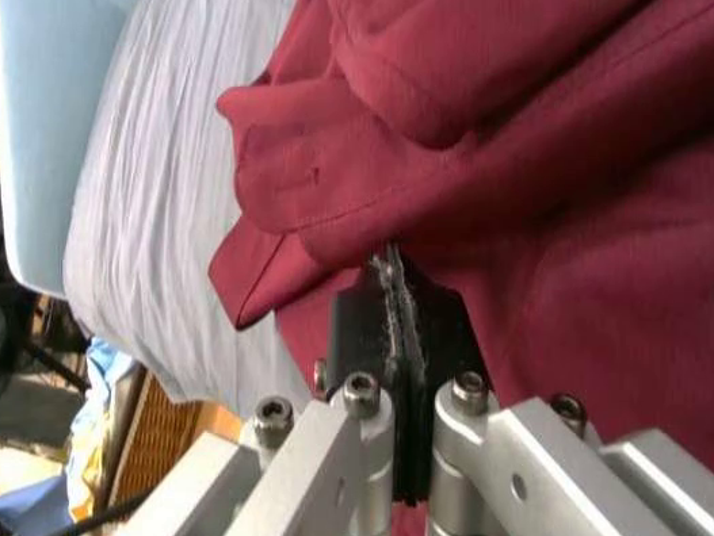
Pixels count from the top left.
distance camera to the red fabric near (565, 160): 0.140 meters
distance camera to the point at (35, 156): 1.027 meters
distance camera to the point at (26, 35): 0.999 meters
